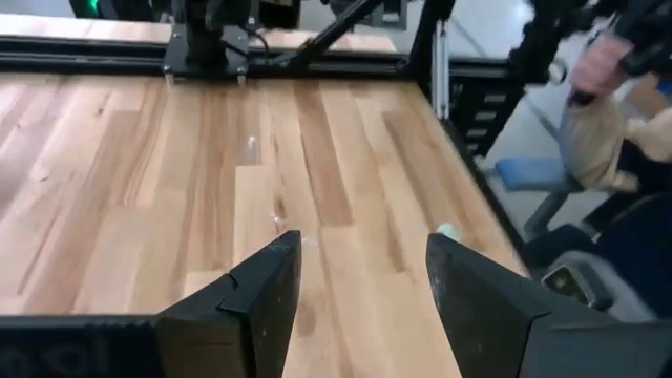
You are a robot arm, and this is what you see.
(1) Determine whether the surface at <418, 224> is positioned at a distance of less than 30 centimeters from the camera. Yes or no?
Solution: No
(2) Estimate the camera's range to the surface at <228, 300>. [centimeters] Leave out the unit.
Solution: 6.4
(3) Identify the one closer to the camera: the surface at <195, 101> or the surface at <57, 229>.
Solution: surface at <57, 229>
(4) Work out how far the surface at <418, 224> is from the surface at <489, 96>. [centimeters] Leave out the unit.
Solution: 42.3
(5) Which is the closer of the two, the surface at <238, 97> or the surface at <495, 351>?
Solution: surface at <495, 351>
